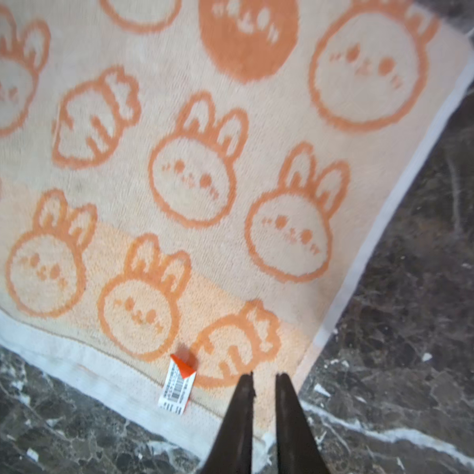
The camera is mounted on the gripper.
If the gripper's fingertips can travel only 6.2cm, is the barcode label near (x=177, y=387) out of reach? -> yes
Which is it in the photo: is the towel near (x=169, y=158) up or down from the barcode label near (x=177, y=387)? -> up
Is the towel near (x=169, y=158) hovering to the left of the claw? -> yes
